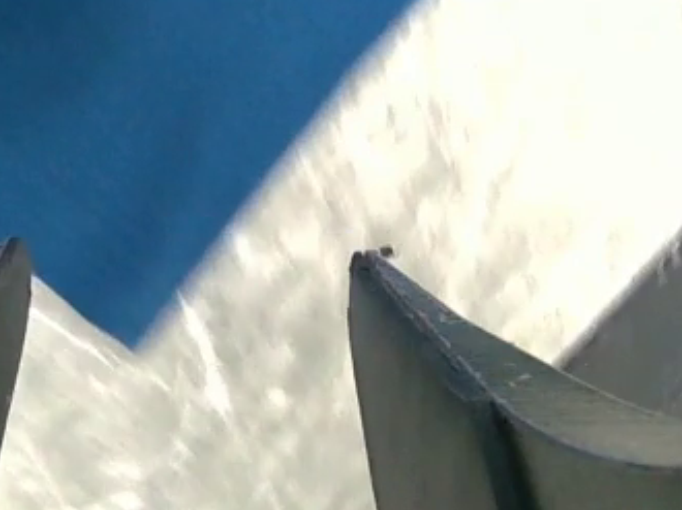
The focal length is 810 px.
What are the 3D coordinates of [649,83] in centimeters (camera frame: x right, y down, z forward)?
(12.8, -7.2, 35.4)

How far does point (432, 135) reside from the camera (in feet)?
0.988

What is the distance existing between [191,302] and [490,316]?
138 millimetres

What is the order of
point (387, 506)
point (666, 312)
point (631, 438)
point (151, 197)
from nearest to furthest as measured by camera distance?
point (631, 438), point (387, 506), point (151, 197), point (666, 312)

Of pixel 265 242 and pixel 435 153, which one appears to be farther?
pixel 435 153

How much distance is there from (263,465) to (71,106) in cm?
16.0

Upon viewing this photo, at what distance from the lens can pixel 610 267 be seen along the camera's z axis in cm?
38.2

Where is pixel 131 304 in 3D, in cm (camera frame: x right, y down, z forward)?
(-6.8, 1.6, 25.9)

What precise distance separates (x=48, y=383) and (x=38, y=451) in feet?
0.082

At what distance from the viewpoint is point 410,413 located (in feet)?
0.352

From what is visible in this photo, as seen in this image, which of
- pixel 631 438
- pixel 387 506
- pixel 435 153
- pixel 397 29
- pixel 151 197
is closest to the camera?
pixel 631 438

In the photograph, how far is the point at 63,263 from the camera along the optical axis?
24.0 cm

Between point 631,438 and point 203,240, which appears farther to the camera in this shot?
point 203,240

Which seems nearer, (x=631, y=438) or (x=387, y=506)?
(x=631, y=438)

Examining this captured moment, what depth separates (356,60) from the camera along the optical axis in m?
0.271

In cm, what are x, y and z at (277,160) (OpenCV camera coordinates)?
(-2.1, -3.2, 26.9)

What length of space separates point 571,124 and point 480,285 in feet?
0.244

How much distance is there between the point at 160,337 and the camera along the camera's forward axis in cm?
27.0

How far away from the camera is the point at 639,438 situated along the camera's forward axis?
0.245ft

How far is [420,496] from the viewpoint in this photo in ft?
0.339

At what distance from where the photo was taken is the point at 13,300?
5.26 inches

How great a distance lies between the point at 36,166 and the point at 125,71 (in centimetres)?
3.8

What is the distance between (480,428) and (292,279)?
0.212 metres
